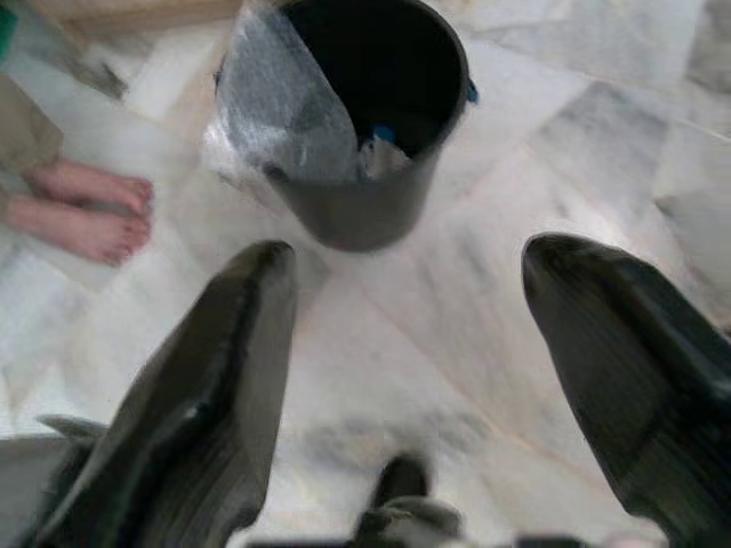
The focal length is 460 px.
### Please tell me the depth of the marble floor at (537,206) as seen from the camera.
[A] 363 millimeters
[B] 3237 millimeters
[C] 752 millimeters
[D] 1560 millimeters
[C]

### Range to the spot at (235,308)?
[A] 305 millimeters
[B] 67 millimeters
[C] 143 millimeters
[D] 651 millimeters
[B]

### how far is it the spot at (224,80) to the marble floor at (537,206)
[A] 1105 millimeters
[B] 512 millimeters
[B]

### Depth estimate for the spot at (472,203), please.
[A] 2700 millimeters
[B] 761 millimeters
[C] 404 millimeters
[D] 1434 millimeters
[B]

